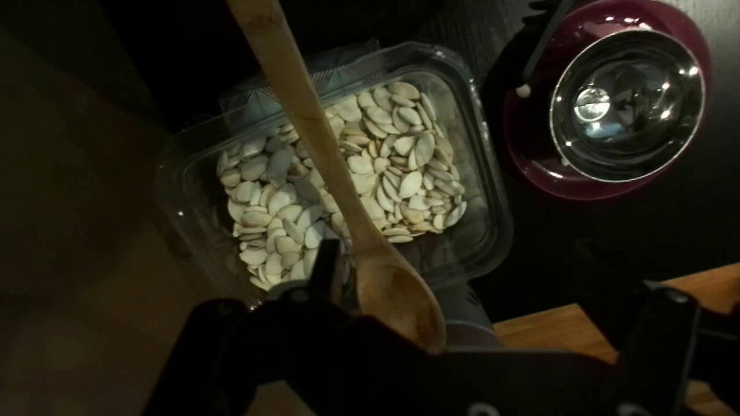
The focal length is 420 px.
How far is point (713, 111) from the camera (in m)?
0.406
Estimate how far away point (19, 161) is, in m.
0.253
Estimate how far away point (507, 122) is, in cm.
39.7
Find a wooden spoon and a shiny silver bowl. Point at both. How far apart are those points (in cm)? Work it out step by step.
Wooden spoon: pixel (394, 293), depth ≈ 25.4 cm
Shiny silver bowl: pixel (628, 96), depth ≈ 35.5 cm
Offset in the image plane ≈ 24.8 cm
Depth offset = 35.5 − 25.4 = 10.1 cm
Distance = √(offset in the image plane² + depth offset²) = √(24.8² + 10.1²) = 26.8 cm
